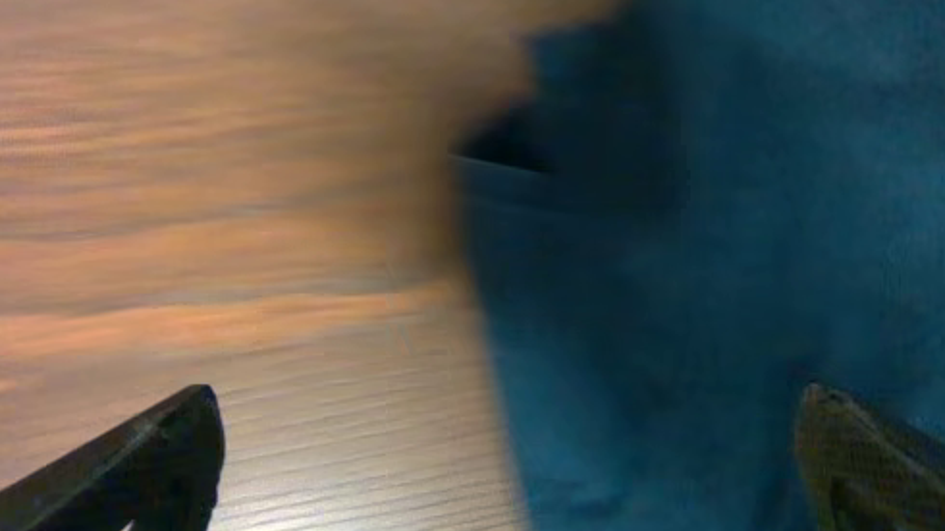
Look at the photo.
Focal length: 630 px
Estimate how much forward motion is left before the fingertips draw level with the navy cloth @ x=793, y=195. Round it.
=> approximately 13 cm
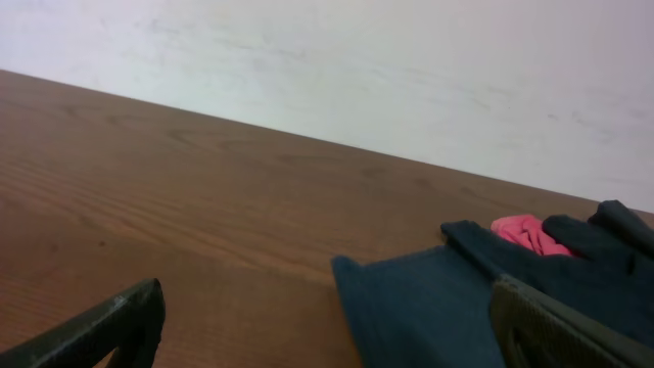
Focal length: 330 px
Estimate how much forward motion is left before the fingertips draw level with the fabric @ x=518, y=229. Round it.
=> approximately 31 cm
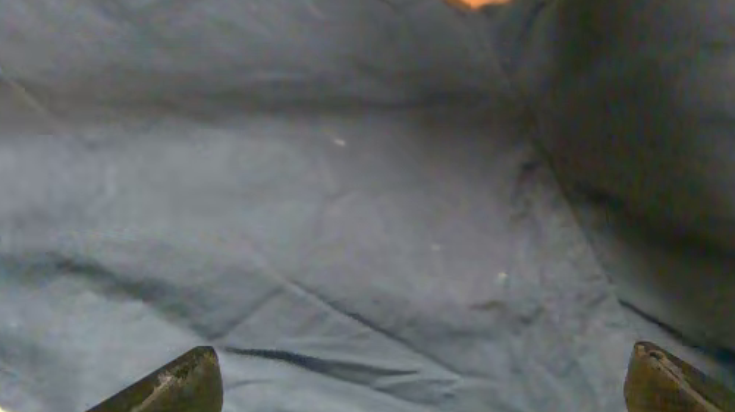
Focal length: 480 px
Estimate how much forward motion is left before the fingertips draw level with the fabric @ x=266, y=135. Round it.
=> approximately 18 cm
